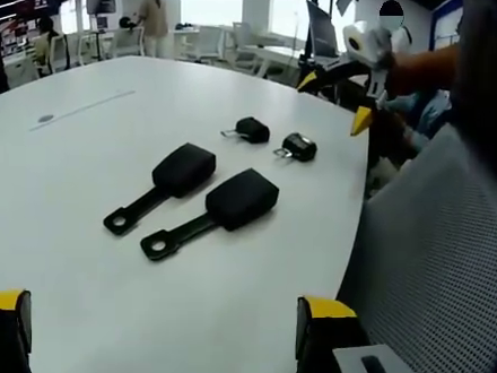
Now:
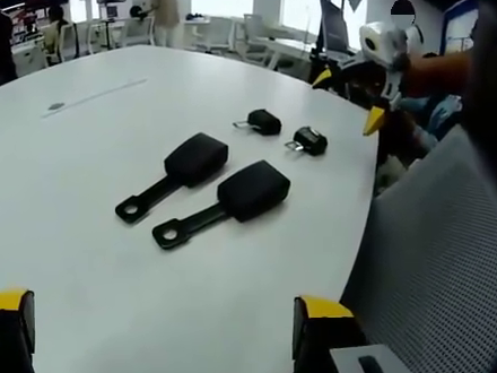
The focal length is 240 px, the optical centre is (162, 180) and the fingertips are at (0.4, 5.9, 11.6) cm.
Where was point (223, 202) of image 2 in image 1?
[211, 212]
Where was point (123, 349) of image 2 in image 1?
[116, 357]
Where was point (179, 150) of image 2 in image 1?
[166, 161]
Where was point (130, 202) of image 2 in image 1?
[118, 214]
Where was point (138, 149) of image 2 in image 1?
[125, 161]
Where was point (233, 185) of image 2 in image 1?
[221, 195]
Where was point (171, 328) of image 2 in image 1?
[162, 336]
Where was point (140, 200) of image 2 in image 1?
[128, 212]
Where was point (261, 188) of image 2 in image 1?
[250, 196]
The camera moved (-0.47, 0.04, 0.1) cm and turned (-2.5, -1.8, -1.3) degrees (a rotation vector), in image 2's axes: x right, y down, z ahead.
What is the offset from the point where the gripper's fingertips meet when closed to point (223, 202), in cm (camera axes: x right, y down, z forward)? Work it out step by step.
Same point in image 1: (211, 212)
Lens distortion: small
With the camera's turn undone = (211, 212) rotated by (2.5, 1.8, 1.3) degrees = (218, 203)
Shift in x = 218 - 223 = -5 px, too small to triangulate
Depth ≈ 24.5 cm
Right of the camera = (x - centre x) * depth / focal length = (223 - 162) * 24.5 / 240 = 6.2 cm
Down from the camera = (y - centre y) * depth / focal length = (202 - 180) * 24.5 / 240 = 2.2 cm
Offset = (right, down, depth) - fingertips = (6.2, 2.2, 24.5) - (0.4, 5.9, 11.6) = (5.8, -3.7, 12.9) cm
Would closing now pinch that exact spot? no
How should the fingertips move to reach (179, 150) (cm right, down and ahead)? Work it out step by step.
Same point in image 1: (166, 161)
Lens distortion: small
With the camera's turn undone = (166, 161) rotated by (2.5, 1.8, 1.3) degrees = (174, 151)
Shift in x = 174 - 179 = -5 px, too small to triangulate
Depth ≈ 28.7 cm
Right of the camera = (x - centre x) * depth / focal length = (179 - 162) * 28.7 / 240 = 2.0 cm
Down from the camera = (y - centre y) * depth / focal length = (150 - 180) * 28.7 / 240 = -3.6 cm
Offset = (right, down, depth) - fingertips = (2.0, -3.6, 28.7) - (0.4, 5.9, 11.6) = (1.6, -9.5, 17.1) cm
Would closing now pinch that exact spot? no
